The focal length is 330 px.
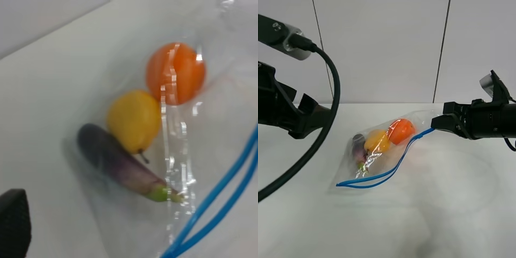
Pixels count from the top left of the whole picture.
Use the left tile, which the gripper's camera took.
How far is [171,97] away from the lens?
1.499ft

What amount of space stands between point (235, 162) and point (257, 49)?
0.20 metres

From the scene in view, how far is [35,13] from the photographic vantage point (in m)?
0.55

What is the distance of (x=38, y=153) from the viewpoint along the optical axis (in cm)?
46.1

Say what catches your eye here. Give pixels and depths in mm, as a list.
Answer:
- bag [183,135]: 442 mm

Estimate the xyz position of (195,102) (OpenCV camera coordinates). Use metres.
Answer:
(0.096, -0.038, 0.467)

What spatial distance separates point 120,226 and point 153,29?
0.33 meters

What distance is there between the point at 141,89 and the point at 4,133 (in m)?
0.21

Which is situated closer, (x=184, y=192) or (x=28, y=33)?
(x=184, y=192)

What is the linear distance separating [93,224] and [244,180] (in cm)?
19.0

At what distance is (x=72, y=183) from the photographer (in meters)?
0.43

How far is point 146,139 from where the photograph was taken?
428 millimetres

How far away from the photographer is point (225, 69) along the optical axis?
490 millimetres

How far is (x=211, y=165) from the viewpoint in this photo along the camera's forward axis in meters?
0.41

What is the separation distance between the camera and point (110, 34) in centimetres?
56.7

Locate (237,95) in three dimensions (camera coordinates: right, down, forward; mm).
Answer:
(155, -48, 463)
